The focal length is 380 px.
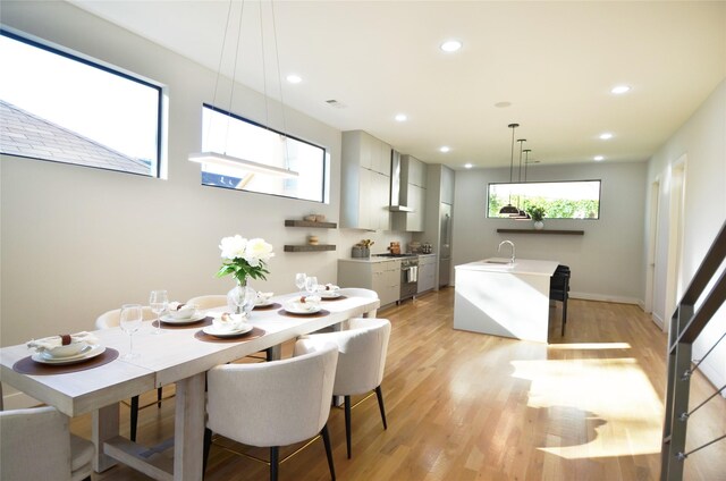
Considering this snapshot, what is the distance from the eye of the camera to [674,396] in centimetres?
149

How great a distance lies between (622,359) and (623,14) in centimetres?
348

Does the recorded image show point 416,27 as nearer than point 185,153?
Yes

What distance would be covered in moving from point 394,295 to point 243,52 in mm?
4470

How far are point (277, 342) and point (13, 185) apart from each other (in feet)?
6.93

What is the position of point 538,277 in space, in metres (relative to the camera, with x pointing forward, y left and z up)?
(4.78, -2.23, -0.47)

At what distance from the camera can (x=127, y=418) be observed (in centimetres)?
268

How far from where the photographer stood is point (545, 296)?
15.6 feet

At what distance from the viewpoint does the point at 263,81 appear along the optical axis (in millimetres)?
4109

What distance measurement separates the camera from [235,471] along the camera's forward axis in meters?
2.10

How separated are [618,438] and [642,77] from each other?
3.28 metres

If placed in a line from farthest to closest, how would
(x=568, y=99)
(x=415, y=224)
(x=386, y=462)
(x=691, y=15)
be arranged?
(x=415, y=224)
(x=568, y=99)
(x=691, y=15)
(x=386, y=462)

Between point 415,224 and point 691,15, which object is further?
point 415,224

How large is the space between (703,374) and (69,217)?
5.87 m

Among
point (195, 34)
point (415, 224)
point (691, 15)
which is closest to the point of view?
point (691, 15)

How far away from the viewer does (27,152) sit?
2.63 metres

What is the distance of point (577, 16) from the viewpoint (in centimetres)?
270

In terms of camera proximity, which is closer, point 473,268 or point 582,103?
point 582,103

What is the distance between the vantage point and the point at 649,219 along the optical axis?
683 centimetres

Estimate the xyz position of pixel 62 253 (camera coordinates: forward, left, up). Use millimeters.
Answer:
(2779, 2215, -96)

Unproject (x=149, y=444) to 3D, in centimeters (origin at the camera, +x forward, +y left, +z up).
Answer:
(233, 133, -126)

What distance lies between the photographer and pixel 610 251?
7.92 metres

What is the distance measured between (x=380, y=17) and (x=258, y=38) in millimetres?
1088
